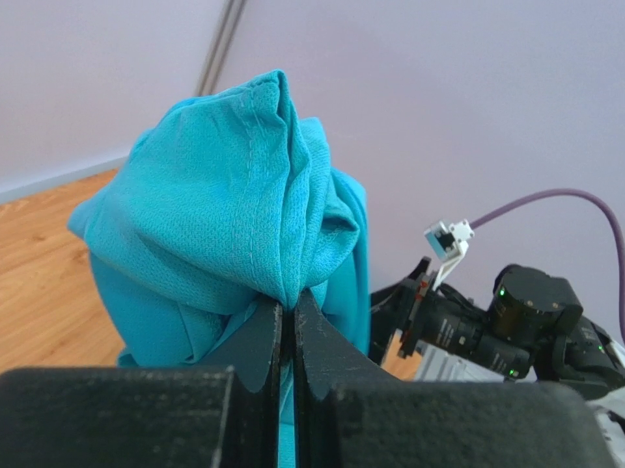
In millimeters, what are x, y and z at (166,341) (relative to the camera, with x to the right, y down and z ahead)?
(-47, 35, 134)

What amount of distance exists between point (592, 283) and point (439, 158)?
0.333 m

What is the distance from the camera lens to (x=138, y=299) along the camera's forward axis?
132mm

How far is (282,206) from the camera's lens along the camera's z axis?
0.397 feet

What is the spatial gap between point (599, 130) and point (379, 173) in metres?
0.353

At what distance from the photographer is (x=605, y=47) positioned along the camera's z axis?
1.974 feet

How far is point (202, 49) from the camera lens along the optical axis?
0.859 meters

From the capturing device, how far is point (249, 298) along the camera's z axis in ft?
0.407

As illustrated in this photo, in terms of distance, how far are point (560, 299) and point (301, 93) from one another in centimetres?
62.1

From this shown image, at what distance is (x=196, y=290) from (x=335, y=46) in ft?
2.478

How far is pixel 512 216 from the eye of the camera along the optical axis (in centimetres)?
75.6

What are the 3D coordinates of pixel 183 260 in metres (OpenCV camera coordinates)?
(-0.038, 0.008, 0.121)

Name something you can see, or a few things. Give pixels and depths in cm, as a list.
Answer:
- cloth (230, 224): 11.5 cm

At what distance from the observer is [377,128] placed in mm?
804

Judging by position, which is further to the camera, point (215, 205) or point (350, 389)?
point (215, 205)

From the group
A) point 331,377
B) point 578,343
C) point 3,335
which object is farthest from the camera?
point 3,335

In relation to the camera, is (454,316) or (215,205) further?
(454,316)

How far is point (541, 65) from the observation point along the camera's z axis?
644mm
